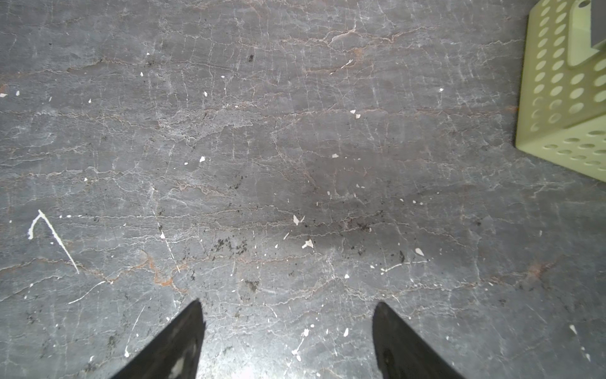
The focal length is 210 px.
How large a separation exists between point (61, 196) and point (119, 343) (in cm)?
13.9

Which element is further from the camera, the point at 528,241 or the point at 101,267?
the point at 528,241

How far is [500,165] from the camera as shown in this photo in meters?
0.233

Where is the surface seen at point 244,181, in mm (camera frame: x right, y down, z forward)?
(-46, -7, 214)

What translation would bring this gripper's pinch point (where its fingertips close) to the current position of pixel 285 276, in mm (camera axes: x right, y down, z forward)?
(-3, 26, 105)

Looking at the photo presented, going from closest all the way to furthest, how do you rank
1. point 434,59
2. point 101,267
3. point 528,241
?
point 101,267 → point 528,241 → point 434,59

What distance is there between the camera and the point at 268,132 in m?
0.226

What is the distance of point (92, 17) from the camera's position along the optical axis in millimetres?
240

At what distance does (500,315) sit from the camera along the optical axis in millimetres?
203

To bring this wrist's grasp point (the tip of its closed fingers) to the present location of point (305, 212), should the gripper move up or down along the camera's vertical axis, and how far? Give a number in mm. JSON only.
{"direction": "up", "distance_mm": 29}

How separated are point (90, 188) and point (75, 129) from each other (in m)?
0.062

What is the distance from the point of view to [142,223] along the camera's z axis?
0.201 metres

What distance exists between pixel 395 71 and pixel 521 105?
0.145m

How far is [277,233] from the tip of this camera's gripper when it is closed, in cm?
11.3

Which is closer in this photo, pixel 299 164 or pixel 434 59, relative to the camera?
pixel 299 164

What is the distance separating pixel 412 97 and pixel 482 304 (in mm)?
212

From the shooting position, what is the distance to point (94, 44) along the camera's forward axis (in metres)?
0.234

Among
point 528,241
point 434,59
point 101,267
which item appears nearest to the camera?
point 101,267

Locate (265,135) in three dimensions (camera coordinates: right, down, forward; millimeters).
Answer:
(-26, -54, 225)

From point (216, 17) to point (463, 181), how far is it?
0.329 metres

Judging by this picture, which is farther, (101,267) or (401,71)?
(401,71)

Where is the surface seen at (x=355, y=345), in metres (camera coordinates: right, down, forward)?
(0.059, 0.132, 0.191)

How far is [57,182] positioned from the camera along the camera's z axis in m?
0.204

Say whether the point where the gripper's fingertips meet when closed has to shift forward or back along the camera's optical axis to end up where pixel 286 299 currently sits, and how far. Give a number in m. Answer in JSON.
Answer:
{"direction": "forward", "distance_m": 0.101}

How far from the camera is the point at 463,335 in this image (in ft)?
0.649

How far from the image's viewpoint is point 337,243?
208mm

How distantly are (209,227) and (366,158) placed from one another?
0.172 metres
